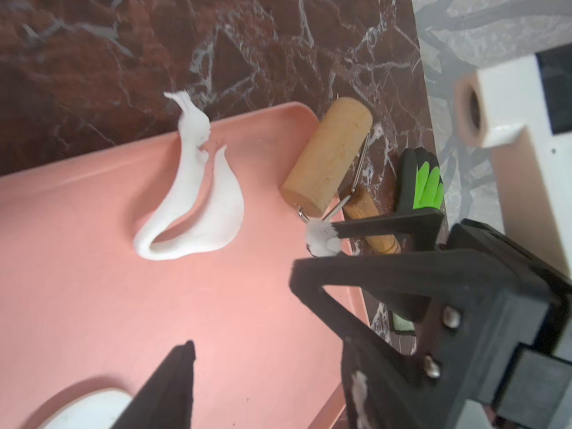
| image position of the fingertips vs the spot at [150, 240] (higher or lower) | Lower |
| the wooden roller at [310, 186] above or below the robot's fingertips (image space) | Above |
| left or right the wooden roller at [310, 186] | Right |
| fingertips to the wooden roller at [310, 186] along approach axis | 14.0 cm |
